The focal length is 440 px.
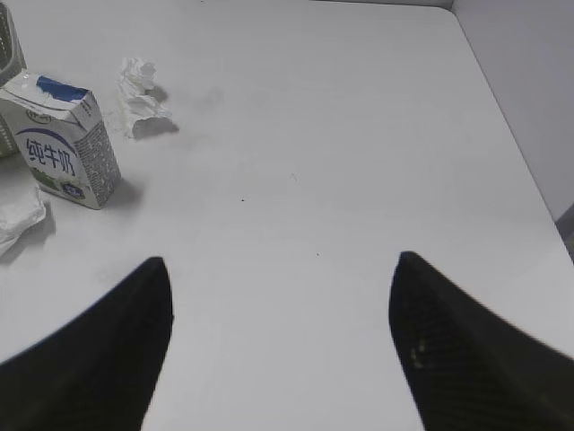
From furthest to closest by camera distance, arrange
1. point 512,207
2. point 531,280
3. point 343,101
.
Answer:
1. point 343,101
2. point 512,207
3. point 531,280

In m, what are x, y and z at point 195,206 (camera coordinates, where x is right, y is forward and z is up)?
(-0.086, 0.405, -0.007)

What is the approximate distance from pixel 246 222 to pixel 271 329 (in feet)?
0.335

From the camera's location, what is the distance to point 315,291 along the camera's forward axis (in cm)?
35.0

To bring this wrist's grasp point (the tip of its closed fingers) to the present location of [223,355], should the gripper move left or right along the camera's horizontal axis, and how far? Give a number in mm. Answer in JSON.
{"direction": "left", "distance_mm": 46}

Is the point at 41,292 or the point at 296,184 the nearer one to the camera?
the point at 41,292

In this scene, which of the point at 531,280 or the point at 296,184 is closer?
the point at 531,280

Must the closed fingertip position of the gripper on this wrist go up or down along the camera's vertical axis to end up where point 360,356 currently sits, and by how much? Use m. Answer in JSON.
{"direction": "down", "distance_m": 0.088}

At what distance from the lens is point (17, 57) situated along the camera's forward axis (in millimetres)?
406

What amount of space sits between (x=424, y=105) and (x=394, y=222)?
172 mm

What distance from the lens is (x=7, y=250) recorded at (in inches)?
14.98

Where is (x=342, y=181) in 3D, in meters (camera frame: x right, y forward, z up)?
(0.051, 0.422, 0.017)

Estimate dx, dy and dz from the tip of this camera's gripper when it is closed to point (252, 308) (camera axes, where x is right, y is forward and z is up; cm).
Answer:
(-2.7, 22.2, -6.0)

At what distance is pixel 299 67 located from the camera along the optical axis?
535mm

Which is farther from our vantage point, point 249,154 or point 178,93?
point 178,93

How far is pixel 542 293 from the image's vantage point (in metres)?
0.347

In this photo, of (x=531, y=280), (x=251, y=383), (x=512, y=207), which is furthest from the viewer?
(x=512, y=207)

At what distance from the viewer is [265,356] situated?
0.321 metres

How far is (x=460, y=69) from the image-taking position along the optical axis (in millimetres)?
538

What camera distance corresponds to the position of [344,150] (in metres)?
0.448

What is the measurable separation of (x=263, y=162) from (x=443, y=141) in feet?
0.617

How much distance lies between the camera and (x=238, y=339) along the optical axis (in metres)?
0.328

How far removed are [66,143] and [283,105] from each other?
9.14 inches

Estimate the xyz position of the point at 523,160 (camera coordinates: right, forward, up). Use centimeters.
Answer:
(23.3, 44.2, 3.9)

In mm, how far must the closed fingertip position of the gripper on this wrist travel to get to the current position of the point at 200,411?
222

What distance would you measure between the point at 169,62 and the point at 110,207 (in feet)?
0.727

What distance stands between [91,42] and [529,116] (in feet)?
1.699
